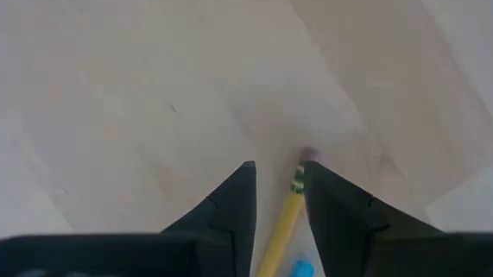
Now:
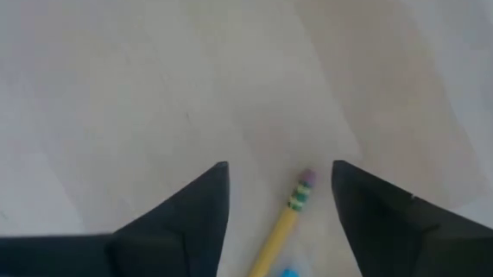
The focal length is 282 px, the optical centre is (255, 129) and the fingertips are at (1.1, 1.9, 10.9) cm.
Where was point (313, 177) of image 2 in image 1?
[315, 156]
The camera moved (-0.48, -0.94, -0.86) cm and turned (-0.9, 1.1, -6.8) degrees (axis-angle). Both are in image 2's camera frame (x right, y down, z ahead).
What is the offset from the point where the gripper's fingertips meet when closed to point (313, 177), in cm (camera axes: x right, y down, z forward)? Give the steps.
Same point in image 1: (315, 156)
Lens distortion: small
With the camera's turn undone = (315, 156) rotated by (0.9, -1.1, 6.8) degrees = (306, 158)
Shift in y = 158 - 177 = -19 px
Pixels from centre = 158 - 129 = 29 px
Depth = (focal length * move down - pixels from centre * move ahead) / shift = (282 * (-0.94) - 29 * (-0.86)) / (-19) = (-265.08 - (-24.94)) / (-19) = -240.14 / (-19) = 12.6 cm
Right of the camera = (x - centre x) * depth / focal length = (313 - 255) * 12.6 / 282 = 2.6 cm
Down from the camera = (y - centre y) * depth / focal length = (177 - 129) * 12.6 / 282 = 2.1 cm
Offset = (right, down, depth) - fingertips = (2.6, 2.1, 12.6) - (1.1, 1.9, 10.9) = (1.5, 0.2, 1.7) cm
Would the fingertips close on that exact spot? maybe
